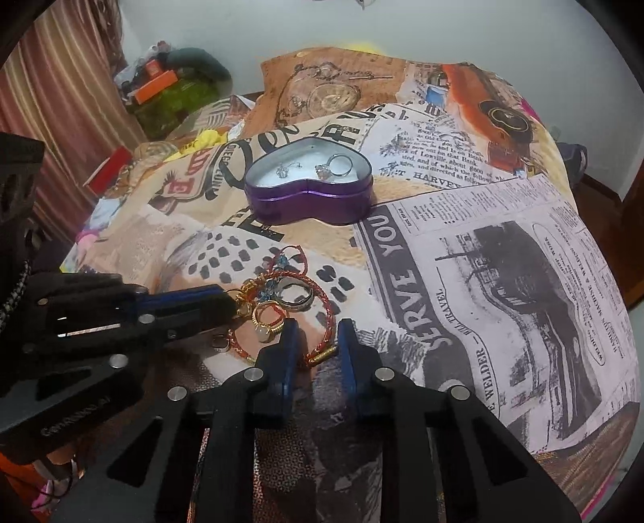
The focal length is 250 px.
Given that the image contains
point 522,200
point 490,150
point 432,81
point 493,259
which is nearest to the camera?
point 493,259

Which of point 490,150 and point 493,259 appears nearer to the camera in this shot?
point 493,259

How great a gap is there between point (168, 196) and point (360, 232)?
0.252 meters

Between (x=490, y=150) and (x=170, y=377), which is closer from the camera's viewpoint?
(x=170, y=377)

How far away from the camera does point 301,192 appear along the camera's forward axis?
0.568 ft

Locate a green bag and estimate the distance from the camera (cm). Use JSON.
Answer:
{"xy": [177, 101], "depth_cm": 110.5}

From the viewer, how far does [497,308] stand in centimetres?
11.7

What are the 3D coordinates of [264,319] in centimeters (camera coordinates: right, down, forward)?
(-2.7, 2.9, 13.2)

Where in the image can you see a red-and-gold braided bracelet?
(328,318)

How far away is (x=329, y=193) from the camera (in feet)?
0.558

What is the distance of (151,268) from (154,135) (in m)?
1.758

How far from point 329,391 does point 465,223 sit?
15.6 centimetres

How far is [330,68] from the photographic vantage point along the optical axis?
1.555 ft

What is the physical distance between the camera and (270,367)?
3.26 inches

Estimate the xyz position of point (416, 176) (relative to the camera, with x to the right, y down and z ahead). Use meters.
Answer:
(0.096, -0.083, 0.208)

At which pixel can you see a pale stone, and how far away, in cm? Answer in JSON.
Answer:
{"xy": [265, 334], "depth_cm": 12.2}

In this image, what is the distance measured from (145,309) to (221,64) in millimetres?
1825

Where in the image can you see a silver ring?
(297,297)

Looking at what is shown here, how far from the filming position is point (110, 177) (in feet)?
2.642

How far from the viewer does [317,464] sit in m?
0.070

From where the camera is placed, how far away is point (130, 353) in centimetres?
6.9

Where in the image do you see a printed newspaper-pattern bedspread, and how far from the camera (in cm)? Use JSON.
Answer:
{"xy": [483, 282], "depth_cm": 13.6}
